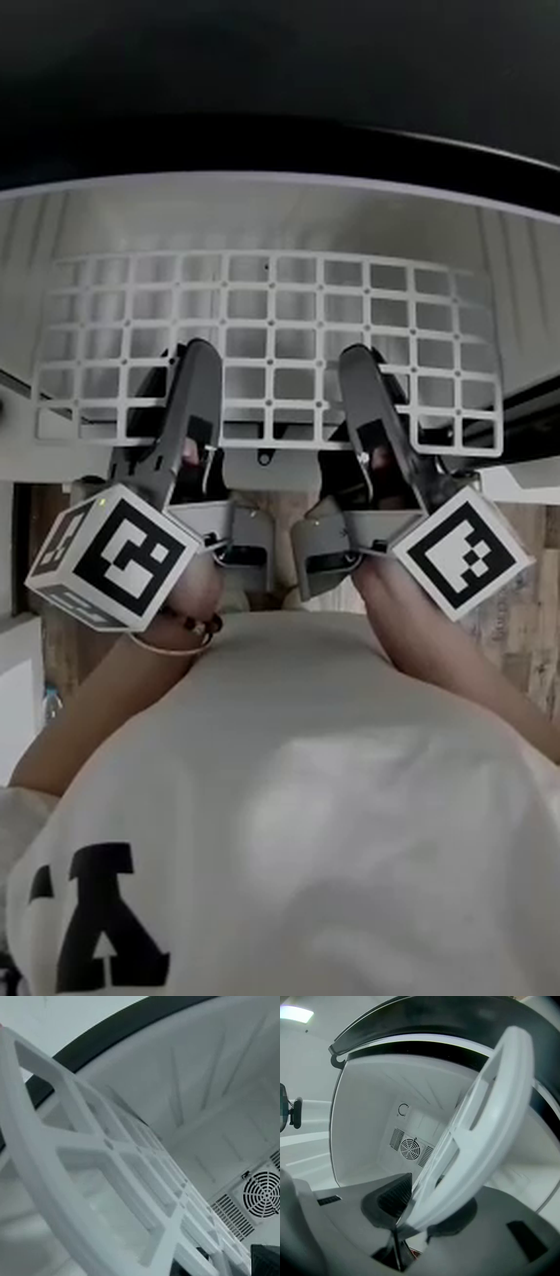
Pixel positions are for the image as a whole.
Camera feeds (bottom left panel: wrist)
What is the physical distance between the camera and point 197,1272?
0.06 metres

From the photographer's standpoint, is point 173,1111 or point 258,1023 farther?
point 173,1111

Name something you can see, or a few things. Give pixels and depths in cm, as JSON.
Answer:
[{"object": "fan vent", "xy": [263, 1196], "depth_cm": 22.4}]

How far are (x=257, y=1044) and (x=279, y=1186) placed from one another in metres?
0.23

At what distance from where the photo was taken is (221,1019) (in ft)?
0.29

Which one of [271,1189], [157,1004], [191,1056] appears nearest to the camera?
[157,1004]

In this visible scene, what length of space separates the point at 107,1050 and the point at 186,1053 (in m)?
0.05

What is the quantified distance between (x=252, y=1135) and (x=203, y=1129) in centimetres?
8.4

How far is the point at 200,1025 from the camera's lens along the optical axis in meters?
0.09

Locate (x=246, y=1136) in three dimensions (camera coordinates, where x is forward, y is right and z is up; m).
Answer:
(0.248, 0.169, 0.002)

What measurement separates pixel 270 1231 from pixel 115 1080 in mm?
319

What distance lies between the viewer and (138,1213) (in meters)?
0.07

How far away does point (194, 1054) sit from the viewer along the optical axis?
11.3 centimetres

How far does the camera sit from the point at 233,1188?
0.24 meters

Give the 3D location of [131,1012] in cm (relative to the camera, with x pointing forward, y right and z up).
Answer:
(8.9, -1.0, 6.4)

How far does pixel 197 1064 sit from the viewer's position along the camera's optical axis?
0.12 m

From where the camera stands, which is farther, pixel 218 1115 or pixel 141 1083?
pixel 218 1115

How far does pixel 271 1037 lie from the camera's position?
130 mm
